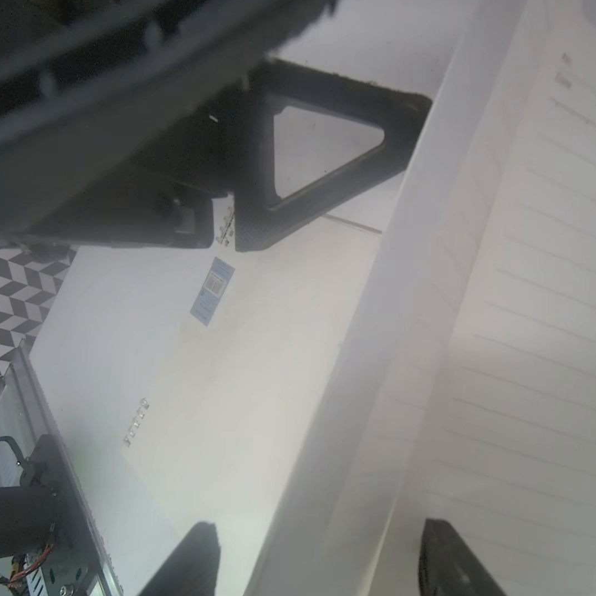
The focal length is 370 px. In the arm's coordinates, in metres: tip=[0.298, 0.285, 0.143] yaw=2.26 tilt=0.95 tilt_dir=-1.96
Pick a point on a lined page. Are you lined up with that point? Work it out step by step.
Lined page: pixel (550, 376)
Where the gripper would land if it went straight down: (425, 492)
Error right in the picture ≈ 0.060 m
Error up in the picture ≈ 0.037 m
Picture right, in the arm's axes = (cos(yaw), sin(yaw)) = (cos(2.26), sin(2.26)) = (-0.636, 0.772)
Picture up, in the arm's axes = (-sin(yaw), cos(yaw)) = (-0.772, -0.636)
Move = error right · picture right + error up · picture up = 0.060 · (-0.636, 0.772) + 0.037 · (-0.772, -0.636) = (-0.067, 0.023) m
New position = tip + move = (0.298, 0.285) + (-0.067, 0.023) = (0.231, 0.308) m
Distance to move = √((-0.067)² + 0.023²) = 0.071 m
Lined up (within 0.02 m)? 0.071 ≥ 0.02, so no
